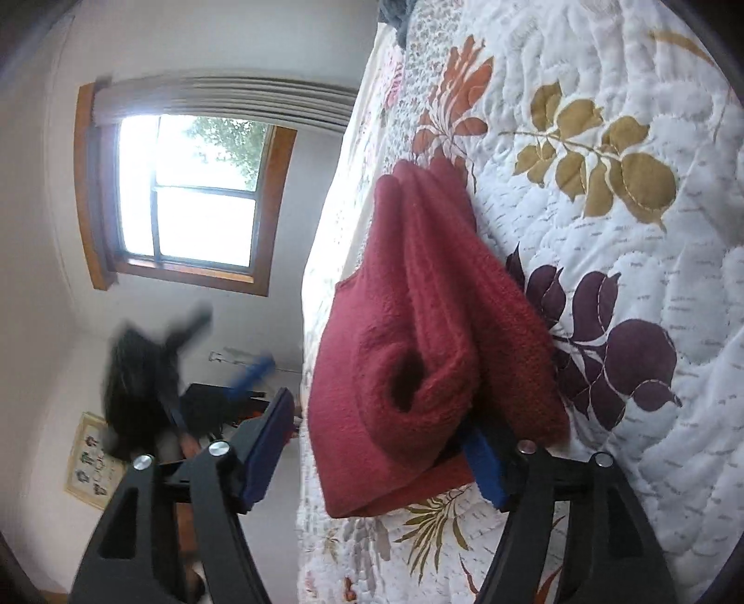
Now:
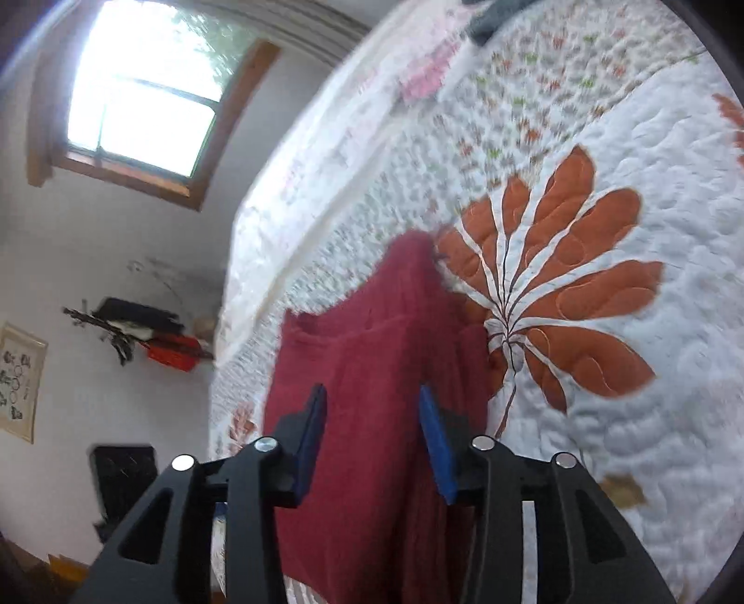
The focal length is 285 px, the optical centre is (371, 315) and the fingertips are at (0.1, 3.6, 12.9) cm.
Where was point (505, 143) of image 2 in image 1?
[427, 80]
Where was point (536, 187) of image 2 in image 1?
[440, 81]
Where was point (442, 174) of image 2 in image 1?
[407, 121]
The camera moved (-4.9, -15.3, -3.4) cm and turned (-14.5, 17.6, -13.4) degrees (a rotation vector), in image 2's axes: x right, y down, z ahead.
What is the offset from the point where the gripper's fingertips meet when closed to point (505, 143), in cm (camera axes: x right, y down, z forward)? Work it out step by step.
In image 1: (427, 80)
Lens distortion: too large to triangulate
Estimated depth ≈ 21.2 cm
Right of the camera ≈ 12.7 cm
Down from the camera ≈ -16.4 cm
Offset = (right, down, depth) - fingertips = (12.7, -16.4, 21.2) - (0.1, 3.6, 12.9) = (12.6, -20.0, 8.3) cm
Would the fingertips close on that exact spot? no
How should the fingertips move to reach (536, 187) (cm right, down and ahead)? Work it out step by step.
In image 1: (440, 81)
Lens distortion: too large to triangulate
Estimated depth ≈ 17.7 cm
Right of the camera ≈ 12.7 cm
Down from the camera ≈ -9.9 cm
Offset = (right, down, depth) - fingertips = (12.7, -9.9, 17.7) - (0.1, 3.6, 12.9) = (12.6, -13.5, 4.8) cm
Would the fingertips close on that exact spot? no
